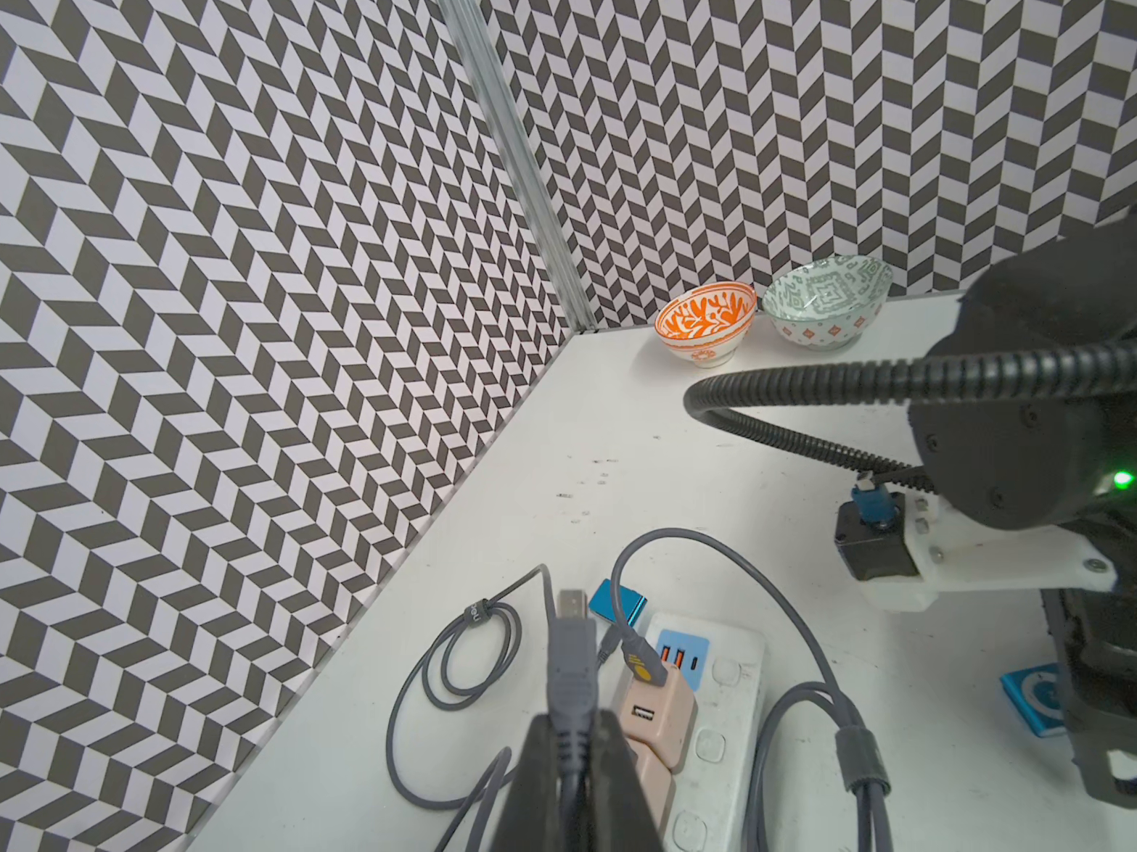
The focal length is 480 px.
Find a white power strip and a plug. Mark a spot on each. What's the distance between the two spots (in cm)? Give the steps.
White power strip: pixel (717, 756), depth: about 28.1 cm
Plug: pixel (659, 708), depth: about 26.3 cm
Offset in the image plane: about 5.0 cm
Depth offset = 28.1 - 26.3 = 1.8 cm
Distance = sqrt(offset in the image plane^2 + depth offset^2) = sqrt(5.0^2 + 1.8^2) = 5.3 cm
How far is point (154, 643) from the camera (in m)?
0.394
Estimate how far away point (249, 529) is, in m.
0.444
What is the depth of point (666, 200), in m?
0.625
